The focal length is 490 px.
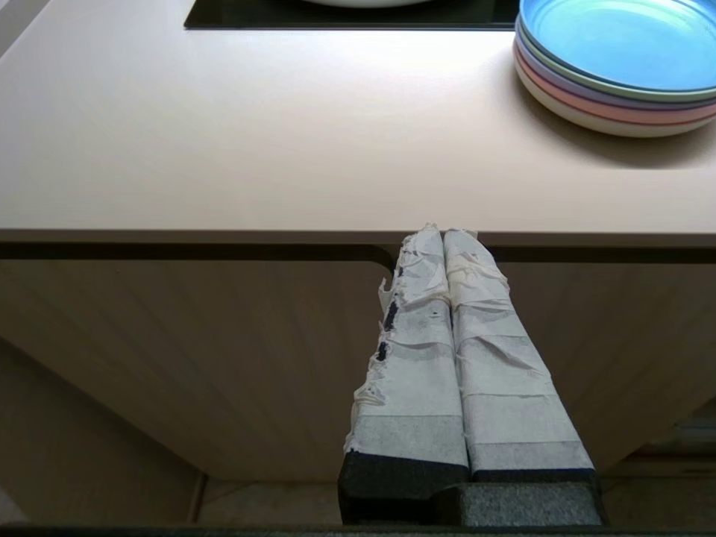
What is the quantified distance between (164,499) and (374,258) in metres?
0.740

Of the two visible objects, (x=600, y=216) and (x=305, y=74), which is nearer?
(x=600, y=216)

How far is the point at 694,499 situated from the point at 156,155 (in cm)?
114.4

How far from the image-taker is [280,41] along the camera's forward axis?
436mm

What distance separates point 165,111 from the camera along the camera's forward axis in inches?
15.42

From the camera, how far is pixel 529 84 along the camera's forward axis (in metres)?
0.352

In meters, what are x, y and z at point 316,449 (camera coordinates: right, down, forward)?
(-0.064, 0.287, 0.771)

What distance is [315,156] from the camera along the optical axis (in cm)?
35.2

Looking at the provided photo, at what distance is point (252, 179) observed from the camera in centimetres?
34.3

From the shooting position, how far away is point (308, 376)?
20.28 inches

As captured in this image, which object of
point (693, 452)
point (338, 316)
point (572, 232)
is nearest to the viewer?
point (572, 232)

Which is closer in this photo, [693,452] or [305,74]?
[305,74]

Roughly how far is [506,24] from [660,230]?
247 millimetres

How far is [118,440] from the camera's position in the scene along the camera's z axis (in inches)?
28.12

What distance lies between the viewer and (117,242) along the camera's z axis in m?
0.347

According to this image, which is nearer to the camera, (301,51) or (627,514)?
(301,51)

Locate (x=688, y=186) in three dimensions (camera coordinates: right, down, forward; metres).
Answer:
(0.224, -0.056, 0.309)

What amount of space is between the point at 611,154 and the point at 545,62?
80 mm

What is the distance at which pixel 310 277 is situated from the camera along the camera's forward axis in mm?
352

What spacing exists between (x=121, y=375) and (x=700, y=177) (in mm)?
570

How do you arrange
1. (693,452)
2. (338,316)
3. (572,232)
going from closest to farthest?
(572,232)
(338,316)
(693,452)

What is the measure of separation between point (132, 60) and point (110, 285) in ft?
0.652

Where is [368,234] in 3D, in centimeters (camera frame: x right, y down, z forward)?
(0.7, -2.2, 31.2)
